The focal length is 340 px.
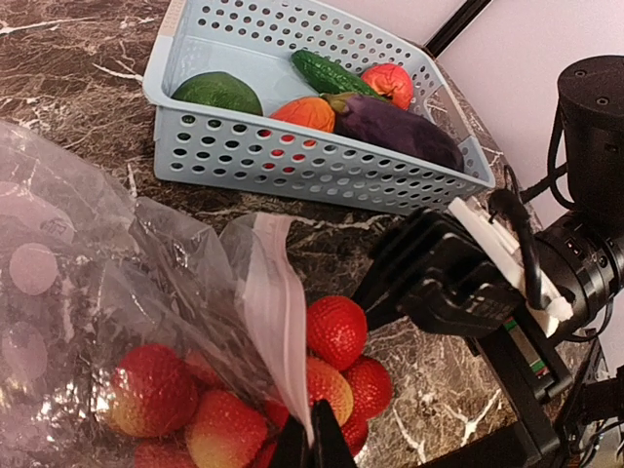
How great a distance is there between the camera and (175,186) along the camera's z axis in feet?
0.737

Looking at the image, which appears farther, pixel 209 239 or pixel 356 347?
pixel 209 239

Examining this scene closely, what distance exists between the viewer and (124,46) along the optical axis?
0.258 meters

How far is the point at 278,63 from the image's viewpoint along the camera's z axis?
0.336 meters

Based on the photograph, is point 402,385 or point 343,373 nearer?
point 343,373

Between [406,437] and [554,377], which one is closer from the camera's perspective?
[554,377]

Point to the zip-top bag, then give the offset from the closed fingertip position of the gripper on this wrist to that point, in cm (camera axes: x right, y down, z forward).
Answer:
(87, 283), offset (-12.1, -2.8, 6.3)

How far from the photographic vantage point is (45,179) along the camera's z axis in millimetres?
161

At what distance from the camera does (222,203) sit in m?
0.237

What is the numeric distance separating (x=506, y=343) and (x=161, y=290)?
17.2 cm

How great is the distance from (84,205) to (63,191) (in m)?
0.017

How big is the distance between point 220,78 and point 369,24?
215mm

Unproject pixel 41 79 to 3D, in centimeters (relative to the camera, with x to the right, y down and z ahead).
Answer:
(-22.6, -13.4, 20.4)

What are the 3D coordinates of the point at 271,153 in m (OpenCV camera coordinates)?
(-0.020, -0.051, 0.205)

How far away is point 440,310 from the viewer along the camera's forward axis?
2.93 inches

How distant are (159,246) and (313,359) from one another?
0.108 meters

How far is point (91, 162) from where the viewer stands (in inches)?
7.88

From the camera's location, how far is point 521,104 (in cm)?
56.4
